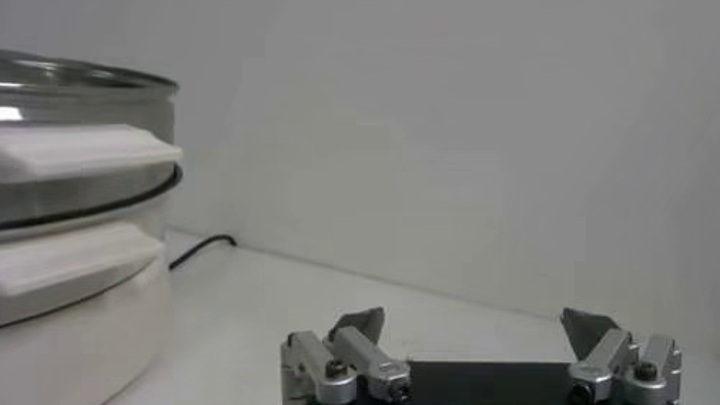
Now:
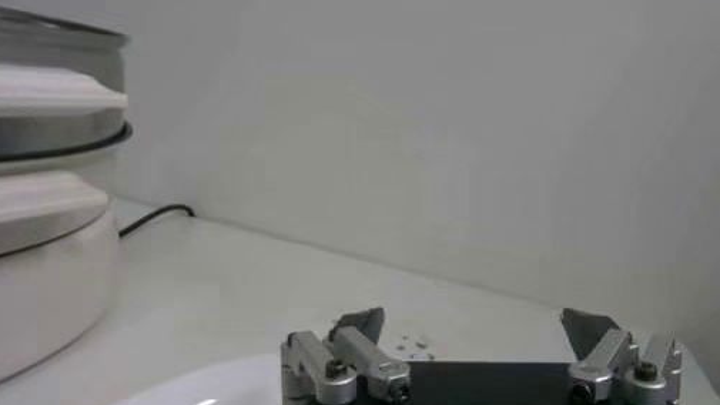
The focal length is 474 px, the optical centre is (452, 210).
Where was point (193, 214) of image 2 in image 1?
[235, 244]
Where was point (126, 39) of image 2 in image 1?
[174, 86]
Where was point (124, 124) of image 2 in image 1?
[175, 168]
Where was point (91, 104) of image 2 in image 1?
[148, 161]
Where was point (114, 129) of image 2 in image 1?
[166, 173]
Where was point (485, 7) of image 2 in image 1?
[521, 33]
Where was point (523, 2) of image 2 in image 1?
[561, 26]
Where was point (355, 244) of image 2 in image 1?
[395, 272]
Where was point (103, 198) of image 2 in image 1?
[157, 249]
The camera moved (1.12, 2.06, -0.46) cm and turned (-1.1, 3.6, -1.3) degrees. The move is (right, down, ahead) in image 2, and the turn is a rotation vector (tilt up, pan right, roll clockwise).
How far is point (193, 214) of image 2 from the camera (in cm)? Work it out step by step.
Same point in image 1: (235, 244)
Lens distortion: small
Without the rotation = (235, 244) rotated by (1.1, -3.6, 1.3) degrees = (197, 230)
Parallax in y = 230 − 214 = 16 px
Pixels from centre = 230 − 210 = 20 px
Depth = (focal length × move down − pixels from centre × move ahead) / parallax = (474 × 2.06 − 20 × (-0.46)) / 16 = (976.44 − (-9.2)) / 16 = 985.64 / 16 = 61.6 cm
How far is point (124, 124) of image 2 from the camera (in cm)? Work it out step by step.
Same point in image 1: (175, 168)
Lens distortion: small
Without the rotation = (175, 168) rotated by (1.1, -3.6, 1.3) degrees = (134, 150)
Parallax in y = 150 − 124 = 26 px
Pixels from centre = 150 − 210 = -60 px
Depth = (focal length × move down − pixels from centre × move ahead) / parallax = (474 × 2.06 − (-60) × (-0.46)) / 26 = (976.44 − 27.6) / 26 = 948.84 / 26 = 36.5 cm
